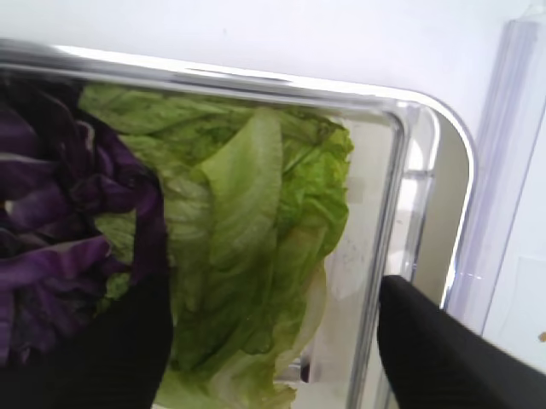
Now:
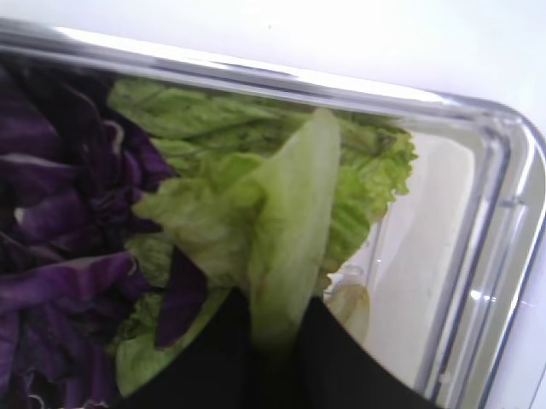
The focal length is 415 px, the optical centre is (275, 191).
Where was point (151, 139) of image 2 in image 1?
[119, 136]
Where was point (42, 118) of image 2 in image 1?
[22, 121]
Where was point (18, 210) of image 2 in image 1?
[7, 203]
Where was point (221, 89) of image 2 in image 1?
[174, 89]
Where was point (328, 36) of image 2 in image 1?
[274, 39]
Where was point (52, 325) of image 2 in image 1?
[43, 305]
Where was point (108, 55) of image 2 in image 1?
[74, 65]
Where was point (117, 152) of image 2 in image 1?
[90, 149]
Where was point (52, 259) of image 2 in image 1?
[39, 245]
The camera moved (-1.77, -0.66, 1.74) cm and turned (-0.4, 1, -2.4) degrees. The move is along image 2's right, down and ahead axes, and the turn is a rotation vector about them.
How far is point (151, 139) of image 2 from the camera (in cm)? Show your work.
In image 1: (119, 136)
Lens distortion: small
Corrected for the turn = (119, 136) rotated by (0.4, -1, 2.4) degrees = (113, 126)
Parallax in x = 113 − 151 = -38 px
Pixels from centre = 113 − 275 = -162 px
Depth = (focal length × move right − pixels from centre × move ahead) ÷ parallax = (415 × (-1.77) − (-162) × 1.74) ÷ (-38) = (-734.55 − (-281.88)) ÷ (-38) = -452.67 ÷ (-38) = 11.9 cm
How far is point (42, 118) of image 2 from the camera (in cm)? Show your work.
In image 1: (22, 121)
Lens distortion: small
Corrected for the turn = (22, 121) rotated by (0.4, -1, 2.4) degrees = (15, 106)
Parallax in x = 15 − 42 = -27 px
Pixels from centre = 15 − 275 = -260 px
Depth = (focal length × move right − pixels from centre × move ahead) ÷ parallax = (415 × (-1.77) − (-260) × 1.74) ÷ (-27) = (-734.55 − (-452.4)) ÷ (-27) = -282.15 ÷ (-27) = 10.4 cm
